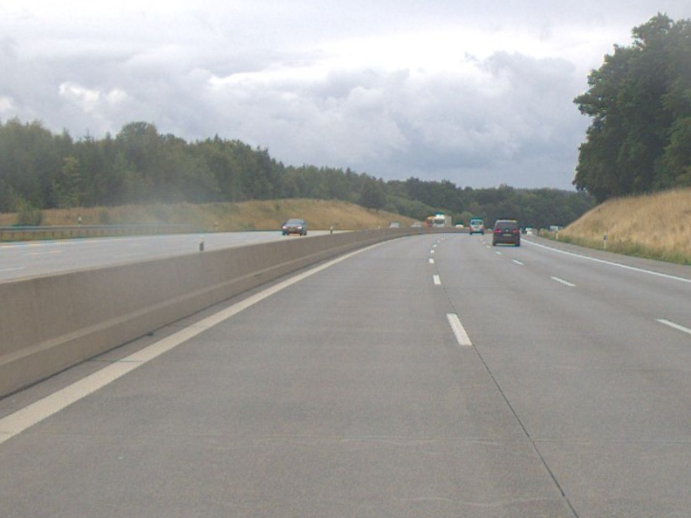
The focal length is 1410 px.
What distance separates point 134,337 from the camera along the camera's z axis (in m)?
17.9

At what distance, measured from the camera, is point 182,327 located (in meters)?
19.8

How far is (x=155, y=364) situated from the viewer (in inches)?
581

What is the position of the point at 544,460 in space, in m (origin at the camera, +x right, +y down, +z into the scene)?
(1.30, 1.25, 9.13)

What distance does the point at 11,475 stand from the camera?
336 inches

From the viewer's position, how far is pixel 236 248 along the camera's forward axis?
29.7 m

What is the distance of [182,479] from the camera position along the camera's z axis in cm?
836

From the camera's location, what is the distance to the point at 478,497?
7877mm

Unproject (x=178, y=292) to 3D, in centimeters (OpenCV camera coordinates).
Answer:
(-252, 47, 2161)

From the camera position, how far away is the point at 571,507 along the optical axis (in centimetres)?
762

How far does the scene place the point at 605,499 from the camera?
7884 millimetres

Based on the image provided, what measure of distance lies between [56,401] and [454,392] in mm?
3455

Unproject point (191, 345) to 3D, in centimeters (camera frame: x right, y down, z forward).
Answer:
(-184, 99, 1718)

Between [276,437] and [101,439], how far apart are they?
119cm

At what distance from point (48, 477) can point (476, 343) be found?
1013 centimetres
